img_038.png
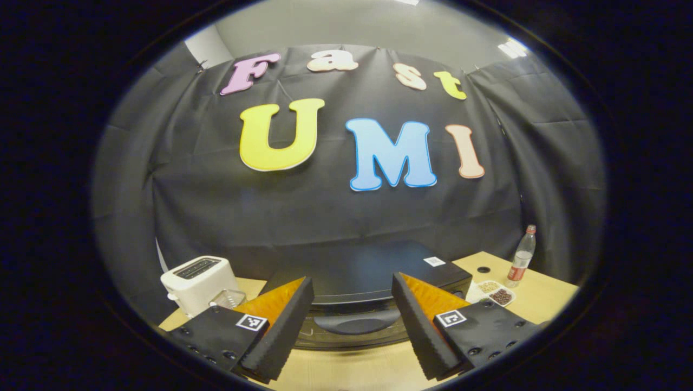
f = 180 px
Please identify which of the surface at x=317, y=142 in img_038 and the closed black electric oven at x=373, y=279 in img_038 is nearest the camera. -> The closed black electric oven at x=373, y=279 in img_038.
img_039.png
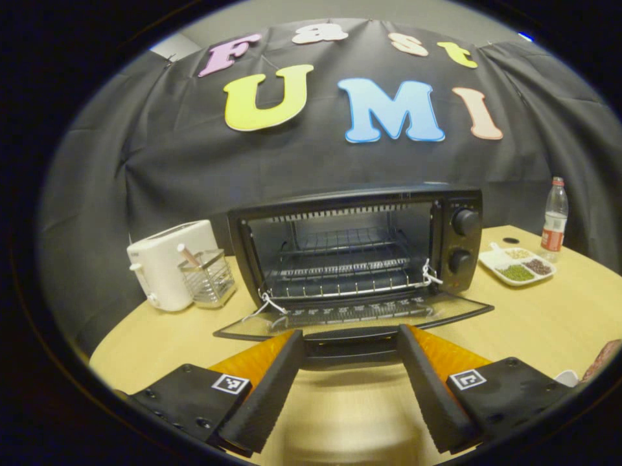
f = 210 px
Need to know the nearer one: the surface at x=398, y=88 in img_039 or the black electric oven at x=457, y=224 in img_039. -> The black electric oven at x=457, y=224 in img_039.
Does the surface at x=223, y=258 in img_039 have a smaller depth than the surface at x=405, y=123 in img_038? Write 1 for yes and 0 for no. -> 1
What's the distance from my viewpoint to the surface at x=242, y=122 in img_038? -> 21.8 inches.
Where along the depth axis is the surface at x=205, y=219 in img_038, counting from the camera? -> 19.9 inches.
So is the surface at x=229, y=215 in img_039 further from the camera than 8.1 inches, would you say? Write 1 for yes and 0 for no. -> 1
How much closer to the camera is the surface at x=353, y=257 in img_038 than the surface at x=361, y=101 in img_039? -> 7.9 inches.
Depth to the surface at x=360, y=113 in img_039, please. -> 22.5 inches.
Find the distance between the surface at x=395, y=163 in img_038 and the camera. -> 25.0 inches.
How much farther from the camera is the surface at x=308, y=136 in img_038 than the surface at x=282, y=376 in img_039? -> 19.6 inches.
